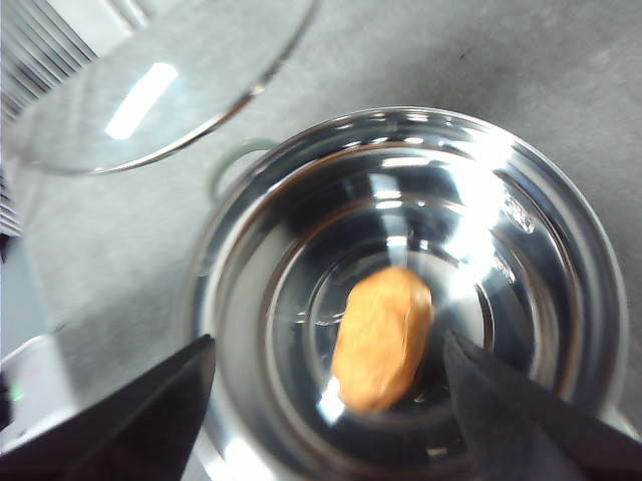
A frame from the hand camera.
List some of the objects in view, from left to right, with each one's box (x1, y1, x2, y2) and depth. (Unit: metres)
glass lid: [11, 0, 317, 174]; 0.543 m
stainless steel pot: [182, 107, 627, 479]; 0.294 m
orange food item: [332, 267, 432, 414]; 0.271 m

